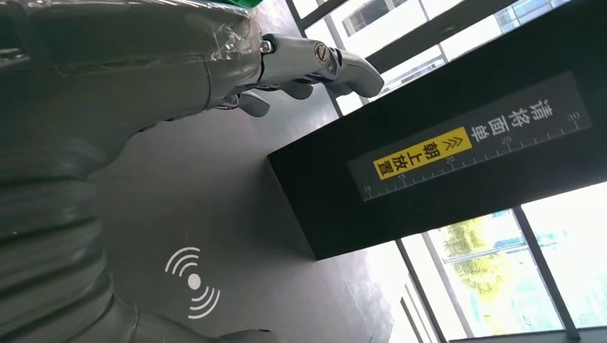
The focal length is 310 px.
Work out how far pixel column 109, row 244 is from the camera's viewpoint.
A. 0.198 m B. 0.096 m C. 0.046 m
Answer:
A
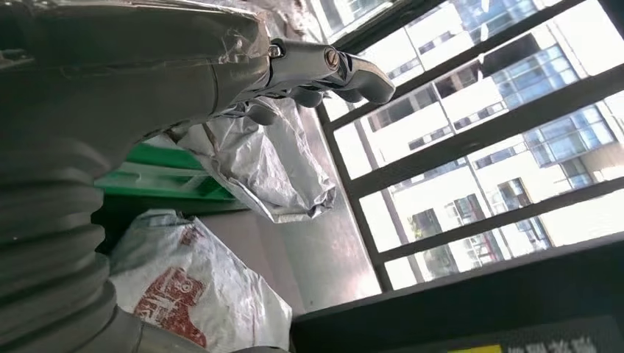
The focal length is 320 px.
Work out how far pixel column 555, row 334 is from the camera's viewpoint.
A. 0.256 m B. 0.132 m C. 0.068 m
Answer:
A
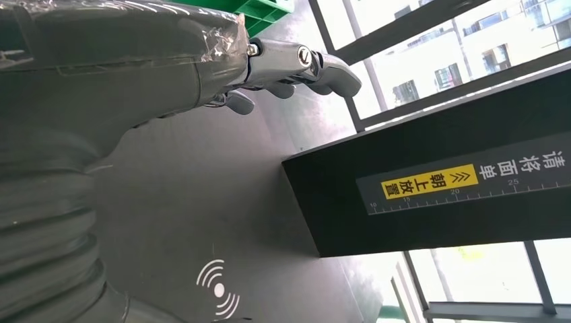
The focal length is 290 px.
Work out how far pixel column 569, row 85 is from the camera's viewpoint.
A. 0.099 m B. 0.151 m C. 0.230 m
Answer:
C
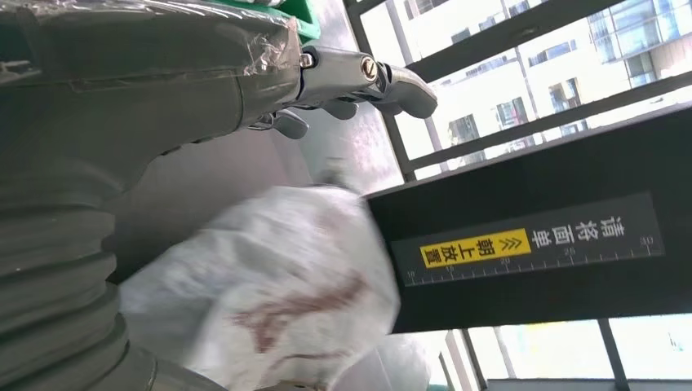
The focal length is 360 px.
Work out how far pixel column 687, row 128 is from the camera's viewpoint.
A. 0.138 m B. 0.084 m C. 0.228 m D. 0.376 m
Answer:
C
